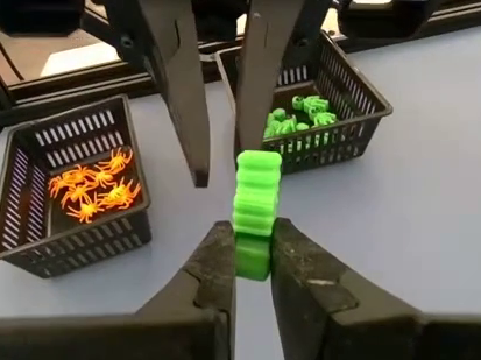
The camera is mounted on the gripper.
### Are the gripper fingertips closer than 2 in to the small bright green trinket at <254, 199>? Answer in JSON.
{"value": true}

